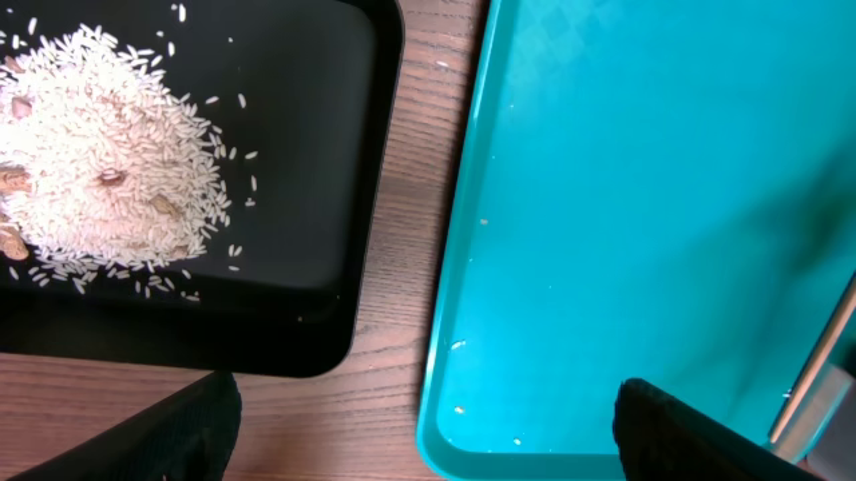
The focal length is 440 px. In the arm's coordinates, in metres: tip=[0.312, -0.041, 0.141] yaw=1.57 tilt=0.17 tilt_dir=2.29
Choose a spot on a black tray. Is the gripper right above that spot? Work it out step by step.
Black tray: pixel (310, 60)
Where the gripper would land: (393, 211)
Offset right in the image ≈ -0.037 m
Offset up in the image ≈ 0.075 m
Image right, in the arm's axes = (cos(yaw), sin(yaw)) = (cos(1.57), sin(1.57)) = (0.001, 1.000)
Image up, in the arm's axes = (-sin(yaw), cos(yaw)) = (-1.000, 0.001)
Move = offset right × image right + offset up × image up = -0.037 × (0.001, 1.000) + 0.075 × (-1.000, 0.001) = (-0.075, -0.037) m
New position = tip + move = (0.312, -0.041) + (-0.075, -0.037) = (0.237, -0.078) m
Distance to move = √((-0.075)² + (-0.037)²) = 0.084 m
Lined up (within 0.02 m)? 0.084 ≥ 0.02, so no
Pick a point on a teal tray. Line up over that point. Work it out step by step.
Teal tray: pixel (649, 262)
Where the gripper would land: (393, 211)
Offset right in the image ≈ 0.154 m
Offset up in the image ≈ -0.035 m
Image right, in the arm's axes = (cos(yaw), sin(yaw)) = (cos(1.57), sin(1.57)) = (0.001, 1.000)
Image up, in the arm's axes = (-sin(yaw), cos(yaw)) = (-1.000, 0.001)
Move = offset right × image right + offset up × image up = 0.154 × (0.001, 1.000) + (-0.035) × (-1.000, 0.001) = (0.035, 0.154) m
New position = tip + move = (0.312, -0.041) + (0.035, 0.154) = (0.347, 0.113) m
Distance to move = √(0.035² + 0.154²) = 0.158 m
Lined up to begin with (within 0.02 m)? 0.158 ≥ 0.02, so no
